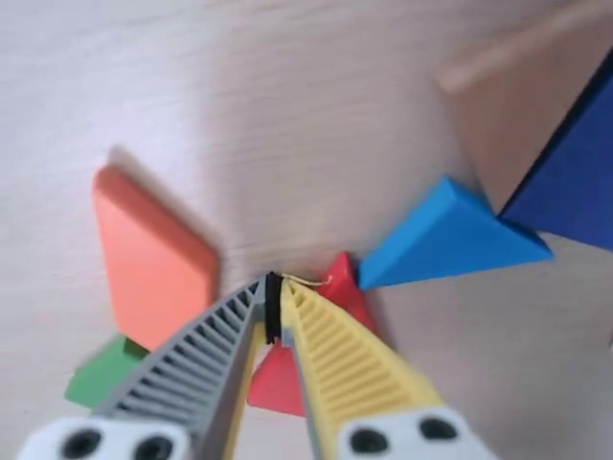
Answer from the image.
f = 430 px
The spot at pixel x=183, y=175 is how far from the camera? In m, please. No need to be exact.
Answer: 0.09m
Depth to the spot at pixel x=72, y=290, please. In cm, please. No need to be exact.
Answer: 12cm
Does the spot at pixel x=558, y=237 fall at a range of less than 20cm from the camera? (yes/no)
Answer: yes
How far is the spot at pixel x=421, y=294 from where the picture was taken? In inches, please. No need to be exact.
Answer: 4in
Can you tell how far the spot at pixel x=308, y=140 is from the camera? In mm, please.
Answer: 87mm
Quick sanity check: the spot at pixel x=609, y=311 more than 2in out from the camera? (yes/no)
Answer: yes
